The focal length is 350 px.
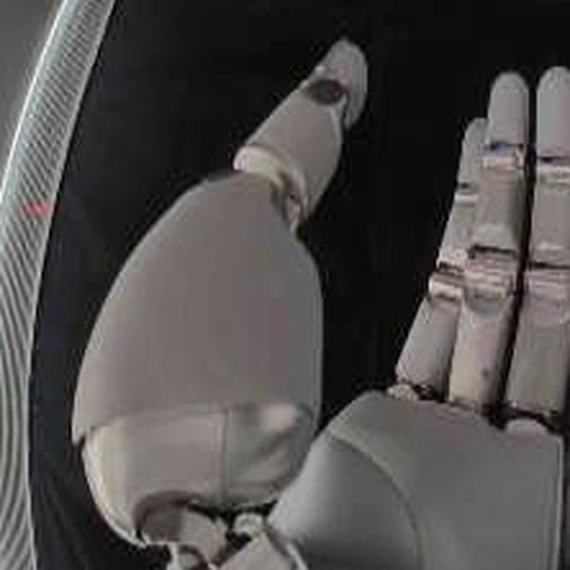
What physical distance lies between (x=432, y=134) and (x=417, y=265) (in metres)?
0.202

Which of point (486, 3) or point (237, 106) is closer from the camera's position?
point (486, 3)

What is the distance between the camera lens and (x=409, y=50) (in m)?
0.610

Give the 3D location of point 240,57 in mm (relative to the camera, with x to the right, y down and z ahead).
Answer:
(-140, -475, 860)

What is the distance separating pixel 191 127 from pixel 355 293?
23.91 inches

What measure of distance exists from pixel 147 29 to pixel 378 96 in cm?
97.4

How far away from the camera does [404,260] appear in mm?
607

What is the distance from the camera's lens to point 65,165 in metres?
1.364

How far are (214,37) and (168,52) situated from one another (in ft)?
0.713

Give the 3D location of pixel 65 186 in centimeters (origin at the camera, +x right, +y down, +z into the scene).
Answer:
(-96.1, -28.5, 136.9)

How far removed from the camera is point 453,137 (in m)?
0.556

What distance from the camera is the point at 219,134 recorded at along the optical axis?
34.42 inches

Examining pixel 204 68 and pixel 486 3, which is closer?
pixel 486 3

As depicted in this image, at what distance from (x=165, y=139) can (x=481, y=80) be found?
2.839 feet

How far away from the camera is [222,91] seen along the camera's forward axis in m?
0.884

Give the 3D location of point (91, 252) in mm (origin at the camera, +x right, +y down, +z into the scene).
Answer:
(-702, -63, 1196)

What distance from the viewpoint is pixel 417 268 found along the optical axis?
1.938ft

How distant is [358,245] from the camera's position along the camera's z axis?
658 mm

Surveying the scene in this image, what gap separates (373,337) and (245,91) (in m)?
0.578

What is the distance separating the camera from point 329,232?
691 mm
